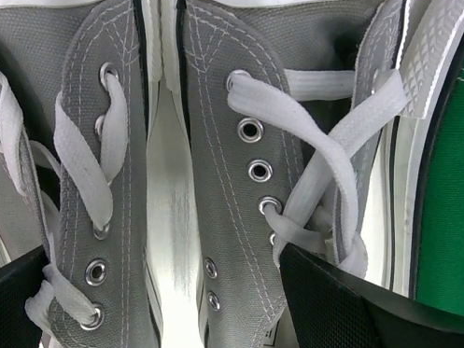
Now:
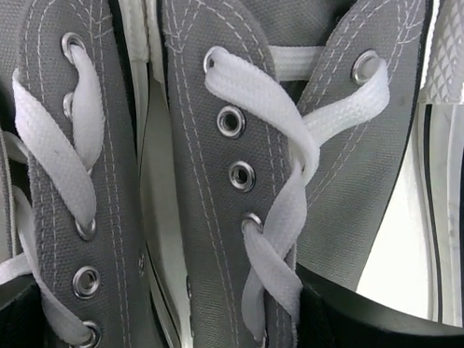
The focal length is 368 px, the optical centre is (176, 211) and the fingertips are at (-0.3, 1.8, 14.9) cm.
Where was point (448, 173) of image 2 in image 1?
[408, 173]
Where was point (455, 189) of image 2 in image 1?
[412, 187]
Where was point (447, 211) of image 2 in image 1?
[405, 204]
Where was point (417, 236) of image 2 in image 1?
[378, 223]
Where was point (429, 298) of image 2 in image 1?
[384, 273]
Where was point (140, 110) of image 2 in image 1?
[151, 120]
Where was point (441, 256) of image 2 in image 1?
[396, 239]
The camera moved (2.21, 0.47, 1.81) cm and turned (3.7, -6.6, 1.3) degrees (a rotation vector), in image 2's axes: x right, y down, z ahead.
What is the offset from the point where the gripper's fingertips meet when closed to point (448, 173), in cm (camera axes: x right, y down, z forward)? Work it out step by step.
Same point in image 1: (408, 173)
Lens distortion: small
Without the rotation = (408, 173) rotated by (-3.7, 6.6, -1.3) degrees = (470, 189)
Shift in x = 470 - 448 = 22 px
Pixels from centre = 470 - 176 = 294 px
Depth = (focal length * move right - pixels from centre * move ahead) / shift = (368 * 2.21 - 294 * 1.81) / 22 = (813.28 - 532.14) / 22 = 281.14 / 22 = 12.8 cm
Right of the camera ~ 9.6 cm
Down from the camera ~ -1.4 cm
From the fingertips = (right, down, depth) - fingertips = (9.6, -1.4, 12.8) - (-0.3, 1.8, 14.9) = (9.9, -3.2, -2.1) cm
Between the fingers? no
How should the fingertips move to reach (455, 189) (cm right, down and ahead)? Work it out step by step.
Same point in image 1: (412, 187)
Lens distortion: small
Without the rotation = (412, 187) rotated by (-3.7, 6.6, -1.3) degrees = (476, 203)
Shift in x = 476 - 455 = 21 px
Pixels from centre = 476 - 176 = 300 px
Depth = (focal length * move right - pixels from centre * move ahead) / shift = (368 * 2.21 - 300 * 1.81) / 21 = (813.28 - 543) / 21 = 270.28 / 21 = 12.9 cm
Right of the camera = (x - centre x) * depth / focal length = (455 - 176) * 12.9 / 368 = 9.8 cm
Down from the camera = (y - centre y) * depth / focal length = (189 - 211) * 12.9 / 368 = -0.8 cm
From the fingertips = (right, down, depth) - fingertips = (9.8, -0.8, 12.9) - (-0.3, 1.8, 14.9) = (10.1, -2.6, -2.0) cm
Between the fingers? no
